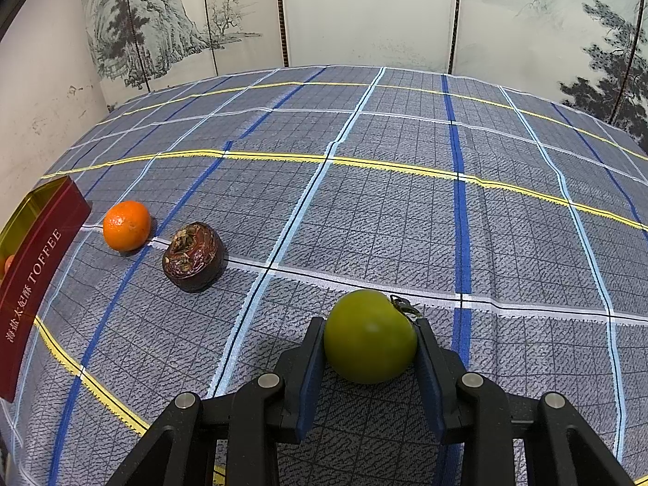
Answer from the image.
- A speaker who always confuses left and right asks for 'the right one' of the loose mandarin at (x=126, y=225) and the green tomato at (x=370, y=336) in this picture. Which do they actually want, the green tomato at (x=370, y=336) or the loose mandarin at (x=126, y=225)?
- the loose mandarin
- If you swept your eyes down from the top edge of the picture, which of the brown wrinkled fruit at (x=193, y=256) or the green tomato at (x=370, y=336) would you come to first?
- the brown wrinkled fruit
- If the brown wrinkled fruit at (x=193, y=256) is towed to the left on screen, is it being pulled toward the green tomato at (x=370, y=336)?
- no
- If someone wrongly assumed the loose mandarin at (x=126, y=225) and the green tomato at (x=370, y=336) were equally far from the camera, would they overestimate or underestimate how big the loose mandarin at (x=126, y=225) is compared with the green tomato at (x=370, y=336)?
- underestimate
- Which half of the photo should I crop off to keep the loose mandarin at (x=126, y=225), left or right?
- right
